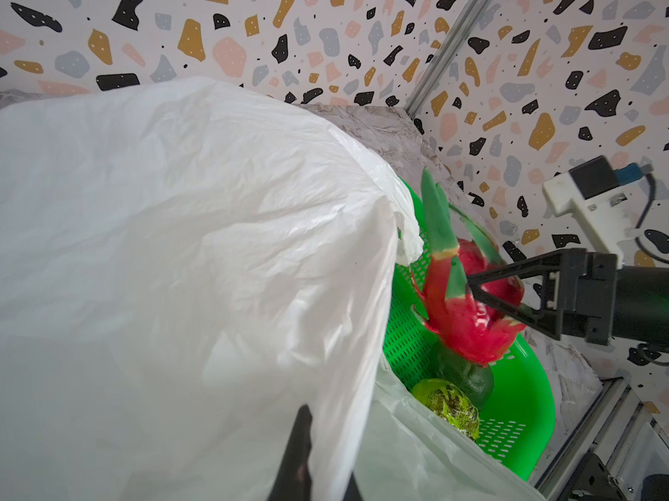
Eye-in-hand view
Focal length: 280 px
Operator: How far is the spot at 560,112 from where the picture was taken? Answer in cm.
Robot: 56.1 centimetres.
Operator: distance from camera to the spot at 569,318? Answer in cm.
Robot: 22.7 centimetres.
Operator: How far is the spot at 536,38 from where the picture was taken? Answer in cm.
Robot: 56.8 centimetres.
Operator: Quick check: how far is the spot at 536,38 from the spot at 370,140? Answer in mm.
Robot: 346 millimetres.
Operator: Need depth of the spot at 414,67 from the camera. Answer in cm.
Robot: 69.2 centimetres.
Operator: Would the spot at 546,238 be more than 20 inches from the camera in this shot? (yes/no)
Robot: Yes.
